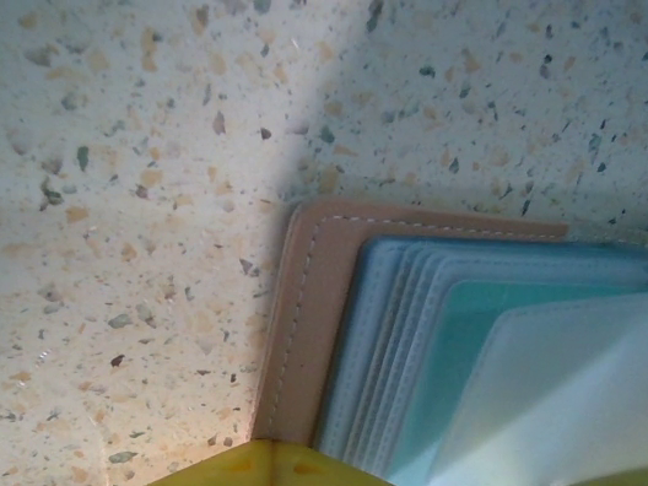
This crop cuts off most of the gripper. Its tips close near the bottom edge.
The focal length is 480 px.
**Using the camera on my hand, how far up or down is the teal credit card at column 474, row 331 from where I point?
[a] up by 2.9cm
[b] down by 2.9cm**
a

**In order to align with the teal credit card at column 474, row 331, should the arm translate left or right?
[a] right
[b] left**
a

